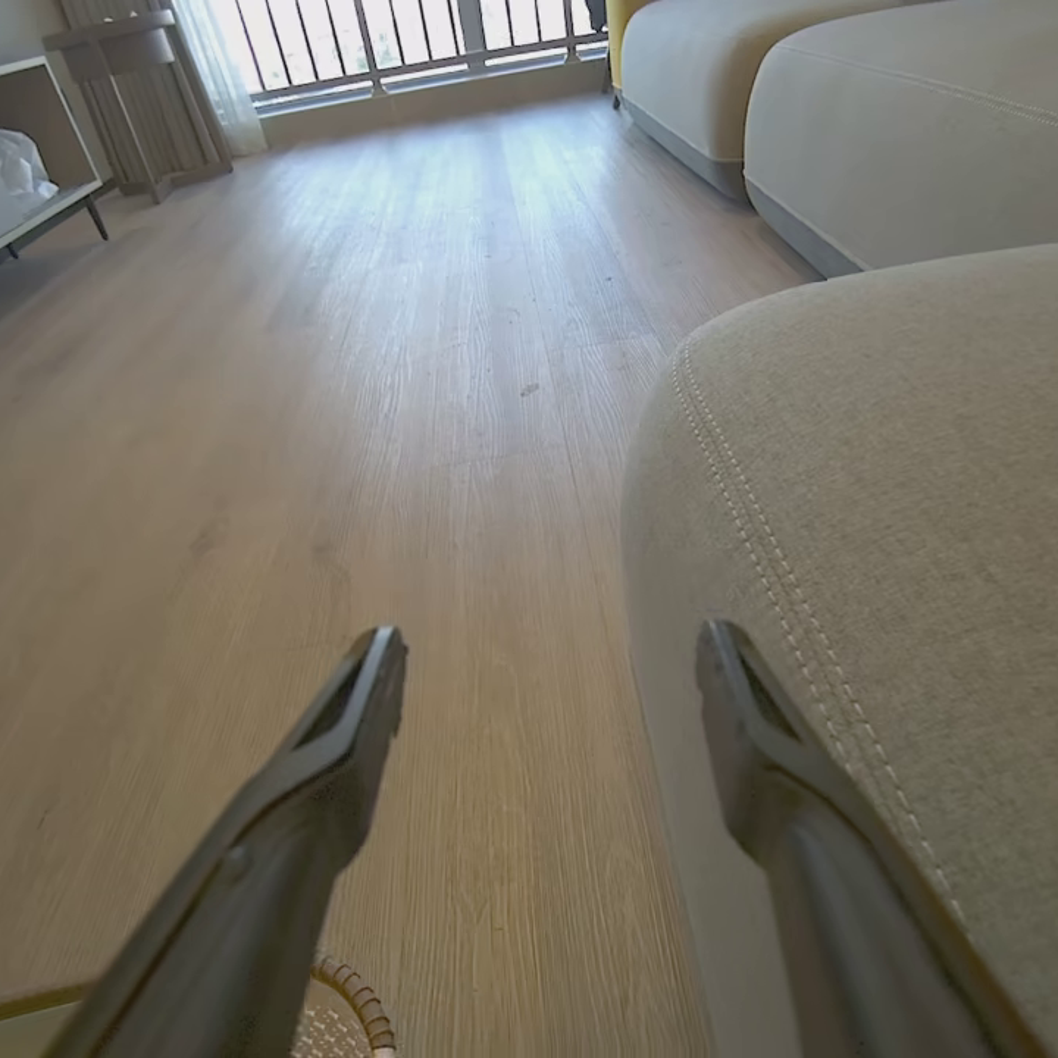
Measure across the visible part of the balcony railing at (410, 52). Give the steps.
True size ≈ 131.9 cm
Endpoints: (244, 52), (578, 52)
Size in pixels = 578 - 244 = 334 px
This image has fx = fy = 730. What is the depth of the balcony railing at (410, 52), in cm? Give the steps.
Distance from the camera = focal length · true size / size in pixels = 730 · 131.9 / 334 = 288.3 cm
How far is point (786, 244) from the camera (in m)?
1.344
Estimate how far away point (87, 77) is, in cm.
233.0
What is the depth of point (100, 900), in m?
0.543
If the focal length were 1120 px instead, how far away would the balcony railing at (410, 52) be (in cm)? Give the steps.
Distance from the camera = focal length · true size / size in pixels = 1120 · 131.9 / 334 = 442.3 cm
